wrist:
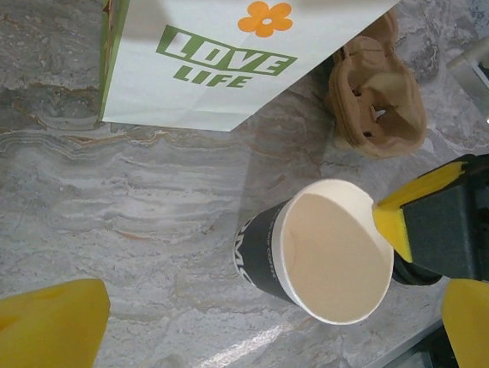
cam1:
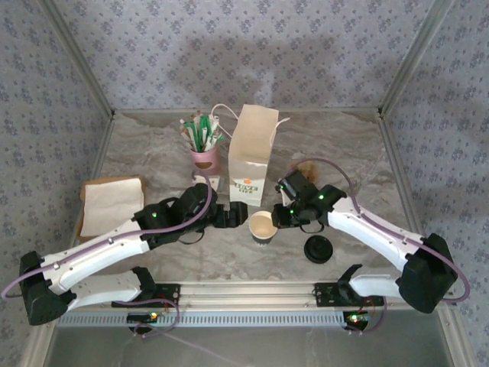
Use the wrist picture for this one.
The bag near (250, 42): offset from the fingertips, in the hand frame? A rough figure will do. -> Head 1 cm to the left, 6 cm up and 11 cm forward.
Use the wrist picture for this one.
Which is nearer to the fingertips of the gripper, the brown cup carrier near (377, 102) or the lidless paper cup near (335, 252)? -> The lidless paper cup is closer.
